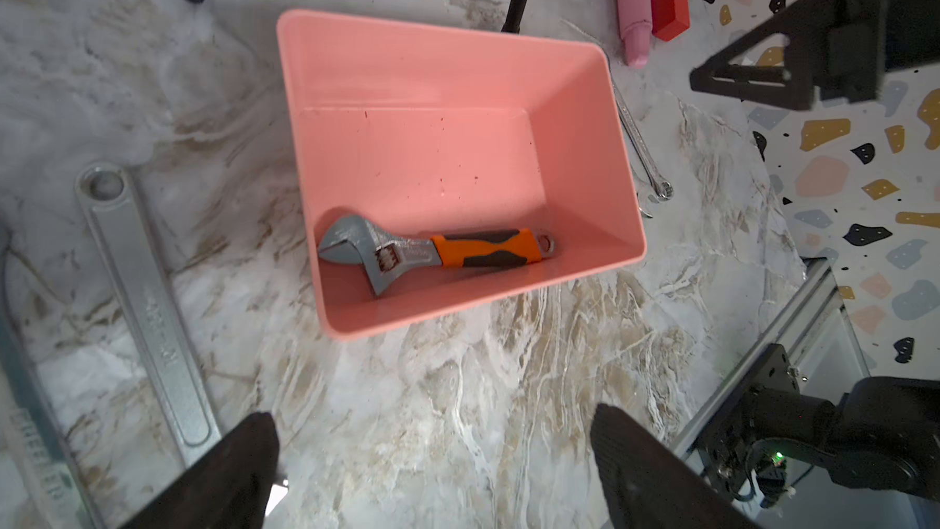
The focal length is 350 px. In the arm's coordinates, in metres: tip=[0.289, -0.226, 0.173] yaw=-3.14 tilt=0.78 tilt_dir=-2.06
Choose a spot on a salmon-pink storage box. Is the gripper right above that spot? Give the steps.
Salmon-pink storage box: at (456, 131)
Spot straight below the gripper: (335, 353)
Gap right in the image: about 0.089 m
Gap up in the image: about 0.164 m
Image right, in the arm's axes = (cos(yaw), sin(yaw)) = (cos(-3.14), sin(-3.14)) = (-1.000, -0.002)
Image up, in the arm's axes = (-sin(yaw), cos(yaw)) = (0.002, -1.000)
Move = gap right * image right + gap up * image up = 0.089 * (-1.000, -0.002) + 0.164 * (0.002, -1.000) = (-0.089, -0.164) m
New position = tip + move = (0.289, -0.226) + (-0.089, -0.164) = (0.200, -0.390) m
Distance to move = sqrt((-0.089)^2 + (-0.164)^2) = 0.187 m
Lined up (within 0.02 m)? 0.187 >= 0.02, so no
